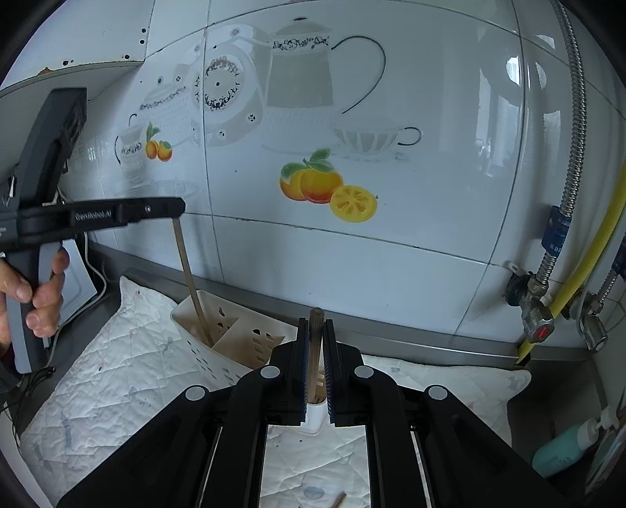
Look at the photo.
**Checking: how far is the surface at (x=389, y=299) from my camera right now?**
about 0.268 m

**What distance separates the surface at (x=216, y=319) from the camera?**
about 0.289 m

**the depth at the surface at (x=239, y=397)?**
about 0.064 m

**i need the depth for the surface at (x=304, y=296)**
about 0.306 m

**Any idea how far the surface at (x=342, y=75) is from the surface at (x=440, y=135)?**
about 0.100 m

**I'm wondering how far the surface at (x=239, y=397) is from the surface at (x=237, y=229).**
about 0.247 m

